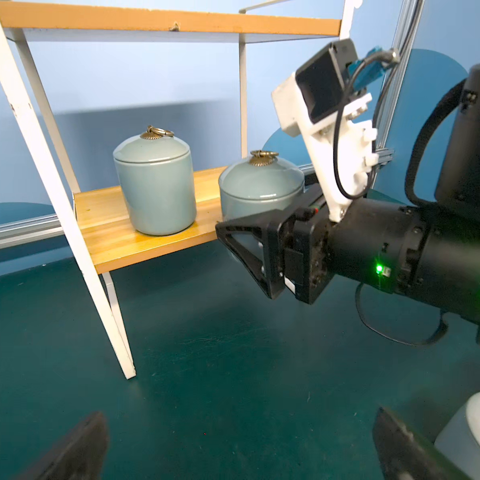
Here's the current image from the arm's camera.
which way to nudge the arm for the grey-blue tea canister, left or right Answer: Right.
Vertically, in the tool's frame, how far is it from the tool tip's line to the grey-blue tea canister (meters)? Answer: 0.038 metres up.
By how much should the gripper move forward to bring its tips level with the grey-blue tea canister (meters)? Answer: 0.155 metres.
